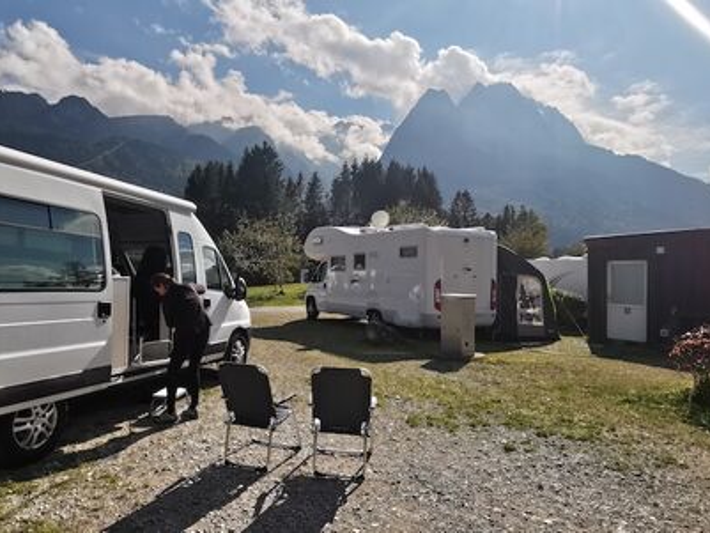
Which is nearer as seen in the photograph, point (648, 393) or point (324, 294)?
point (648, 393)

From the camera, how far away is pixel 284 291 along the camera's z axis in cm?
3808

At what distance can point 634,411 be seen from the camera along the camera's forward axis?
7.96 metres

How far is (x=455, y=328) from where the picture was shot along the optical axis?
1231 centimetres

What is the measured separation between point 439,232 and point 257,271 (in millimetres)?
27530

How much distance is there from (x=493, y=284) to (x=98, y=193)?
11.1m

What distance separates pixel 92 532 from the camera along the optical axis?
3.86 meters

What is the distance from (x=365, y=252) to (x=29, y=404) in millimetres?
11826

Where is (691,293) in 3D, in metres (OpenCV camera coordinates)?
(7.91, 0.63, 15.07)

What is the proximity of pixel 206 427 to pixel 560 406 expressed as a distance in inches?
182

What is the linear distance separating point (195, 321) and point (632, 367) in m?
9.11

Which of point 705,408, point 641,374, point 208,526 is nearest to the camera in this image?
point 208,526

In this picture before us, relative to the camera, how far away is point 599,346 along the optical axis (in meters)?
16.0

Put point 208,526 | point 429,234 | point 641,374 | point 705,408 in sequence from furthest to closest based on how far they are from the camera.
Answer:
point 429,234
point 641,374
point 705,408
point 208,526

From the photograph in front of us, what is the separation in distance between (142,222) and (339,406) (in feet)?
14.0

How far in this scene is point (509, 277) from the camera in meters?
16.0

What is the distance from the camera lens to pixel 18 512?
403 centimetres

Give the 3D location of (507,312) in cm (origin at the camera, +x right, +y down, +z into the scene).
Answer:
(390, 119, 1602)

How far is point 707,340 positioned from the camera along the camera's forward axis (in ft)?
26.0

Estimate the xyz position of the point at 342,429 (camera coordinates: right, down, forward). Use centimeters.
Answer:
(-12, 142, 524)

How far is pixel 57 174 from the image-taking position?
534cm

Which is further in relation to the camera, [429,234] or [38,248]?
[429,234]

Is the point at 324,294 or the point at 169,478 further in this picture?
the point at 324,294
